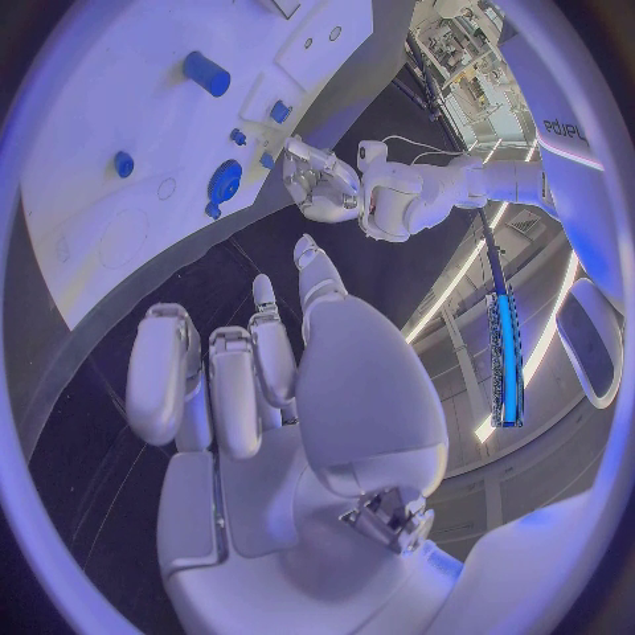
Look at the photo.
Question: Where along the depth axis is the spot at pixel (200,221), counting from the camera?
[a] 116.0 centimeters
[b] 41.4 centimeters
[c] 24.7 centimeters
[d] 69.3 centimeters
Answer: [c]

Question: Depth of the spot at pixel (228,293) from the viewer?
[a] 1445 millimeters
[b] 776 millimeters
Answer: [b]

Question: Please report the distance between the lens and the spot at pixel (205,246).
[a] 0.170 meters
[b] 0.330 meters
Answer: [b]

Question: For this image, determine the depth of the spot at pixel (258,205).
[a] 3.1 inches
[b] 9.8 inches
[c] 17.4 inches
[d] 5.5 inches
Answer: [c]

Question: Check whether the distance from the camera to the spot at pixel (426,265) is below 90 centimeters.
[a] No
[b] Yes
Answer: [a]

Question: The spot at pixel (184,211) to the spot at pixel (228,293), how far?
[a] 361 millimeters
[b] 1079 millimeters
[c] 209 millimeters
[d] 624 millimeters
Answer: [d]

